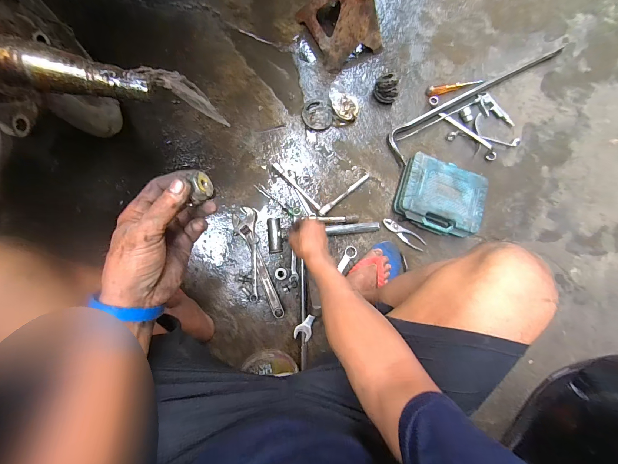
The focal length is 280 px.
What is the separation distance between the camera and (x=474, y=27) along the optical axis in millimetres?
861

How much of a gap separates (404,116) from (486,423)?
2.964 feet

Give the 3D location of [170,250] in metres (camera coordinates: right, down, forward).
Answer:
(-0.150, 0.020, 0.304)

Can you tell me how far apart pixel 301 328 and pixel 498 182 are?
734 mm

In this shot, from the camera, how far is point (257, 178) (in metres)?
0.744

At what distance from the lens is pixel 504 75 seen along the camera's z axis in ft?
2.870

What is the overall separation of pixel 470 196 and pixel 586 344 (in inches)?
23.83

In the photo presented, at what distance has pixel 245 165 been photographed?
2.436 feet

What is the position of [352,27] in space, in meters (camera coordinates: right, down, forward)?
(0.111, -0.518, 0.712)

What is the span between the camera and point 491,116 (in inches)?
33.81

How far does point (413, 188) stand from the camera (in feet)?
2.482

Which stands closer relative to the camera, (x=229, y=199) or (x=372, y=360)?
(x=372, y=360)

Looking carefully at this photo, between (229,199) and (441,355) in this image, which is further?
(229,199)

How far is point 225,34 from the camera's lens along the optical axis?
75.2 cm

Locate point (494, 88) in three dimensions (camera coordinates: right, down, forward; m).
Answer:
(0.580, -0.449, 0.876)

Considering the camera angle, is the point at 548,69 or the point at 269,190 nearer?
the point at 269,190

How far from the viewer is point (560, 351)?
0.846 meters

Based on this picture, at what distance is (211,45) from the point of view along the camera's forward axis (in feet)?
2.432

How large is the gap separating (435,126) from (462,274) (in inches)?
23.84

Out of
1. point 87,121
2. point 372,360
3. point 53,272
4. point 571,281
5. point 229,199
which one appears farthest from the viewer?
point 571,281

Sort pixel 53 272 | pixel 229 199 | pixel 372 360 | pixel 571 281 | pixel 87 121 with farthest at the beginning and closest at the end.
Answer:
pixel 571 281
pixel 229 199
pixel 87 121
pixel 372 360
pixel 53 272

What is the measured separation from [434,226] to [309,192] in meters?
0.359

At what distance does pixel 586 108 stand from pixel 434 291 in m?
1.003
